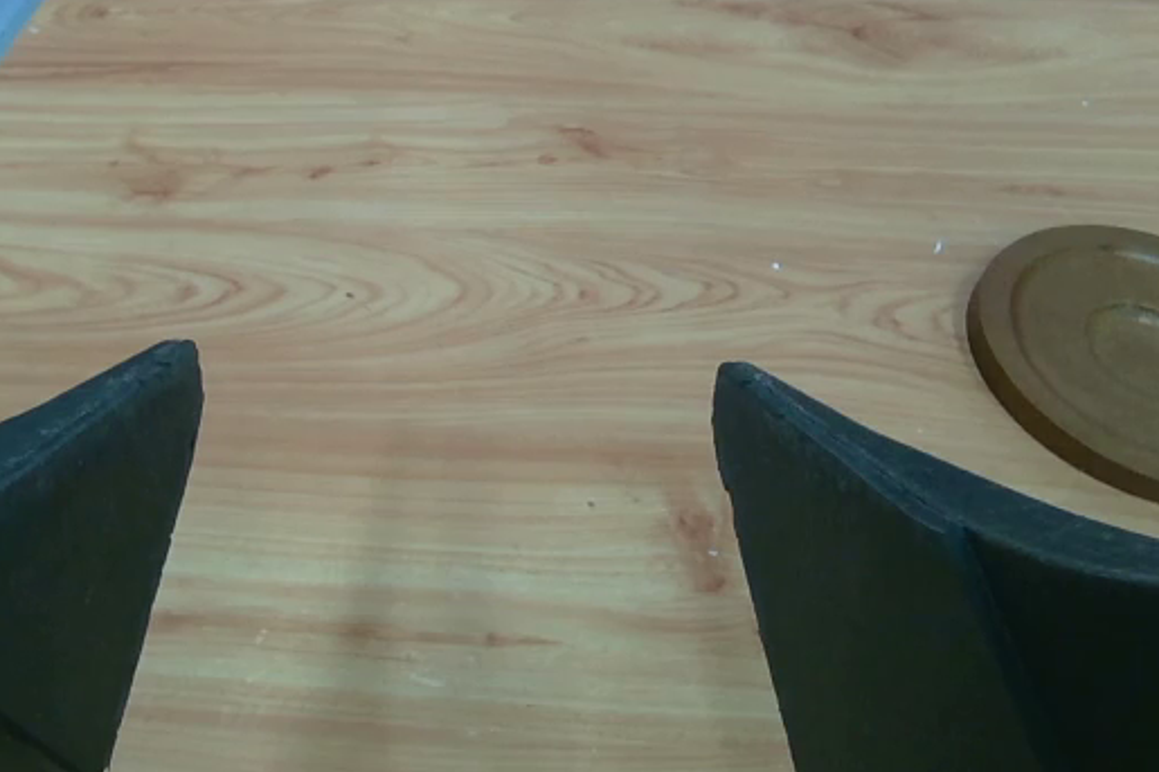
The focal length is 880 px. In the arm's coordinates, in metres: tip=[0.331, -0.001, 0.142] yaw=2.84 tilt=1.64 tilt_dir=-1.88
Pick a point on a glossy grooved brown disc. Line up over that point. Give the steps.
Glossy grooved brown disc: pixel (1067, 304)
Spot straight below the gripper: (475, 652)
Error right in the image ≈ 0.206 m
Error up in the image ≈ 0.112 m
Image right, in the arm's axes = (cos(yaw), sin(yaw)) = (cos(2.84), sin(2.84)) = (-0.955, 0.297)
Image up, in the arm's axes = (-sin(yaw), cos(yaw)) = (-0.297, -0.955)
Move = error right × image right + error up × image up = 0.206 × (-0.955, 0.297) + 0.112 × (-0.297, -0.955) = (-0.230, -0.046) m
New position = tip + move = (0.331, -0.001) + (-0.230, -0.046) = (0.101, -0.047) m
Distance to move = √((-0.230)² + (-0.046)²) = 0.235 m
Lined up before moving (within 0.02 m)? 0.235 ≥ 0.02, so no
